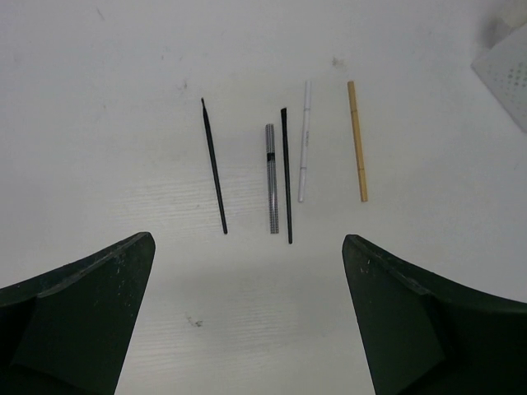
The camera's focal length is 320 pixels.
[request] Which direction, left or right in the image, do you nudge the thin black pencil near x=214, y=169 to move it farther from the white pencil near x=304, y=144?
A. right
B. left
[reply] B. left
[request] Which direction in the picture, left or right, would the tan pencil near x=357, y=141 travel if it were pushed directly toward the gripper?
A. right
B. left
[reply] B. left
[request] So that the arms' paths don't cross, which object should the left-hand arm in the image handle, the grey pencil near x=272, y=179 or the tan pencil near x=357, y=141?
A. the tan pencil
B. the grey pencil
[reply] B. the grey pencil
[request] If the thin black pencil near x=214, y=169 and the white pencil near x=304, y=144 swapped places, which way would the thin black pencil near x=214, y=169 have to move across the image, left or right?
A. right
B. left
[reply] A. right
